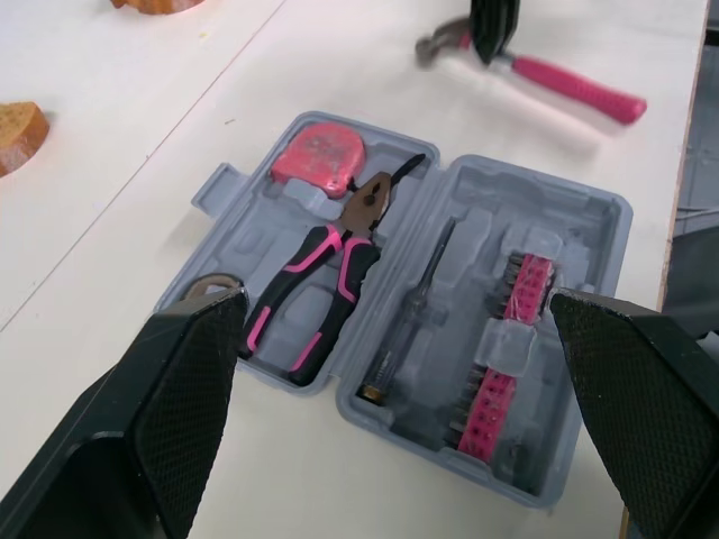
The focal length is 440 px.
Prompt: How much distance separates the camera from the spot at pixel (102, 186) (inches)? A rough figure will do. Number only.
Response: 14

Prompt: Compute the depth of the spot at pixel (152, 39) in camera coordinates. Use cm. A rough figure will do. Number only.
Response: 46

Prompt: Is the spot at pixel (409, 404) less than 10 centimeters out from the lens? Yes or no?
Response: No.

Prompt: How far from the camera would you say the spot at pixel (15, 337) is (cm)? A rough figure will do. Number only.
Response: 30

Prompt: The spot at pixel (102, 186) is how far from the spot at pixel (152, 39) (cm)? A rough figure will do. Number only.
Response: 20

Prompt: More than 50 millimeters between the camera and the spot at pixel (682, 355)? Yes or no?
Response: Yes.

